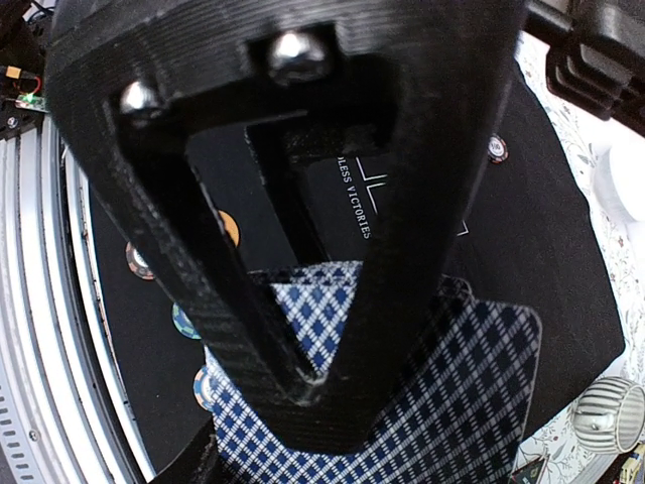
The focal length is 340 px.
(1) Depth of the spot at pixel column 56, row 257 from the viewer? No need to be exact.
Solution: About 24 cm.
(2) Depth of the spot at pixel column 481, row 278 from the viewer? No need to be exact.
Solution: About 33 cm.
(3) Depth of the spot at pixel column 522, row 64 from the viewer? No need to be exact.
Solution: About 45 cm.
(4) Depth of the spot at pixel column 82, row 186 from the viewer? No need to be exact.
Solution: About 27 cm.
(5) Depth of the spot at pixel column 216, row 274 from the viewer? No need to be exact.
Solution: About 5 cm.
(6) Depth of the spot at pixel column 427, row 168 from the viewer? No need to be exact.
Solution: About 3 cm.
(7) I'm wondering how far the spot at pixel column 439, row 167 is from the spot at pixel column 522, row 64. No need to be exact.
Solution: About 60 cm.
